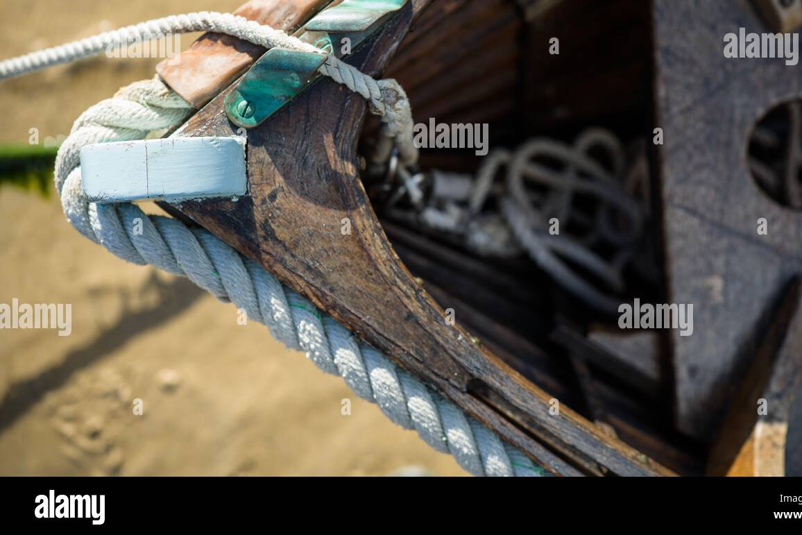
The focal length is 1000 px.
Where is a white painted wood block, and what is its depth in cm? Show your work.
Pixel: (164, 168)
Opposite edges: (81, 174), (245, 165)
Span in pixels = sqrt((245 - 81)^2 + (174 - 165)^2) = 164 px
Actual span: about 10.2 cm
Distance from the camera = focal length * actual span / span in pixels = 1000 * 10.2 / 164 = 62.2 cm
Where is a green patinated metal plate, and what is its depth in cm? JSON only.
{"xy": [325, 39], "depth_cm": 63.8}
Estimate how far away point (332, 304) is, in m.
0.66
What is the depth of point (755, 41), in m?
0.84
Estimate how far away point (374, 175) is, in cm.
82.8
